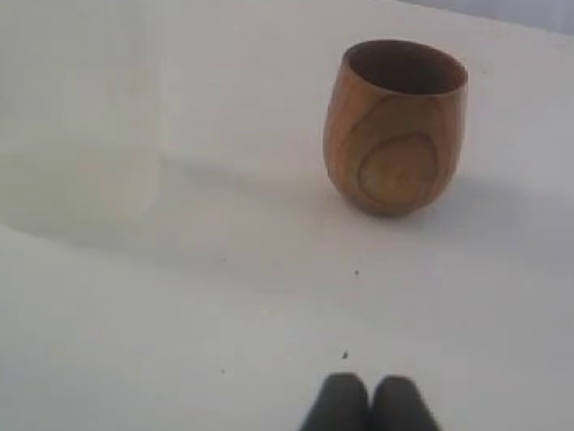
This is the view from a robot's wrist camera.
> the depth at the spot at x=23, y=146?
371 mm.
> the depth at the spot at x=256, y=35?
633 mm.
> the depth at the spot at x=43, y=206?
394 mm.
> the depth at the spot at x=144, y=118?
393 mm.
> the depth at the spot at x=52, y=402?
317 mm.
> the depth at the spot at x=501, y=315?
377 mm.
